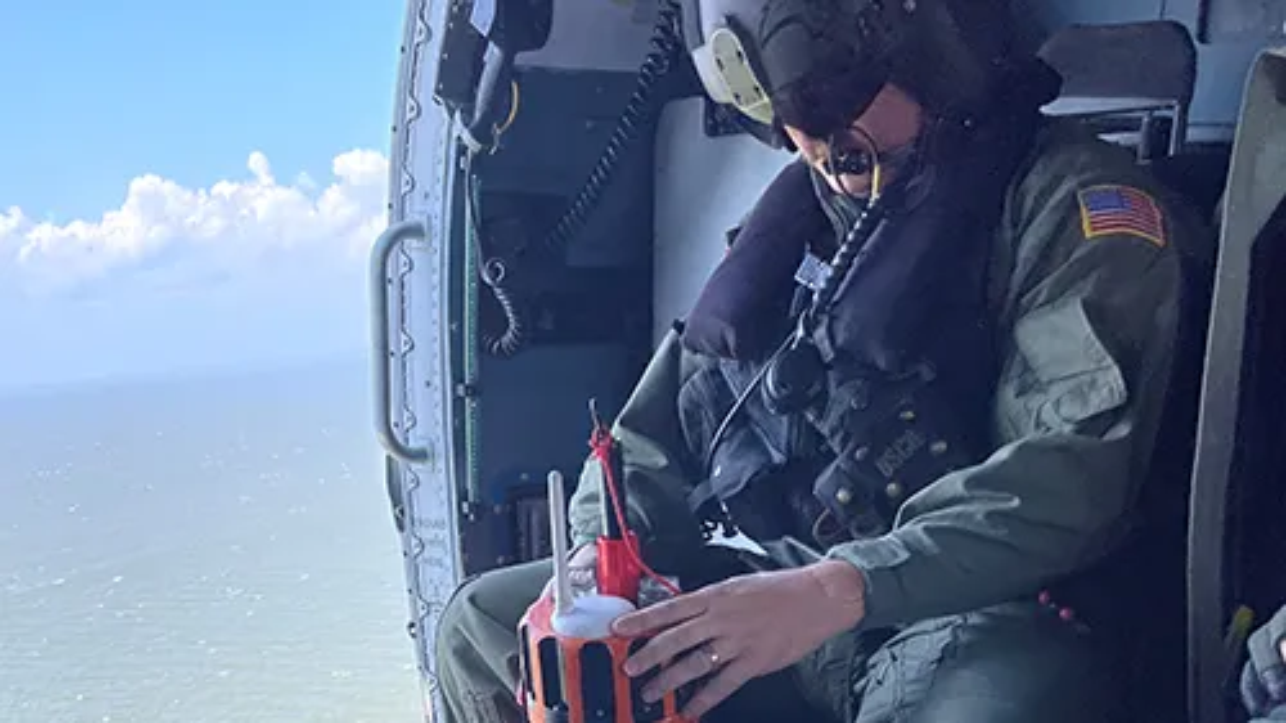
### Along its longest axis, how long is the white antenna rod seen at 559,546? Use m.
0.104 meters.

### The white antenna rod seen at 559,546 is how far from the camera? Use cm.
152.1 centimeters.

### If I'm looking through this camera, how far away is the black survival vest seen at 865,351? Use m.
1.715 meters.

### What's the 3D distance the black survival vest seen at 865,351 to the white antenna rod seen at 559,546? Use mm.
342 millimeters.

